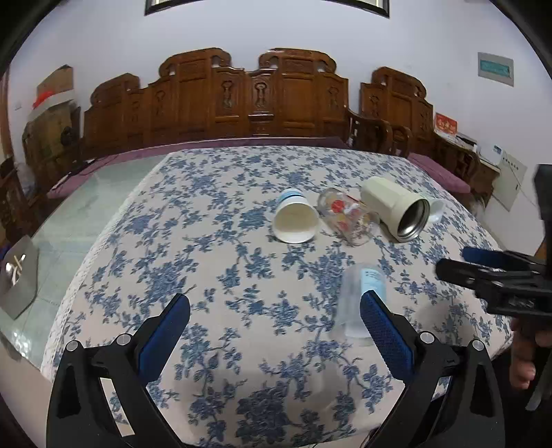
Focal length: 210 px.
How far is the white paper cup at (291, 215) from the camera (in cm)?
31.7
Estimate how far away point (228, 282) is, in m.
0.270
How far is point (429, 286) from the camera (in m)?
0.264
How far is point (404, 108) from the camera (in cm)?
119.7
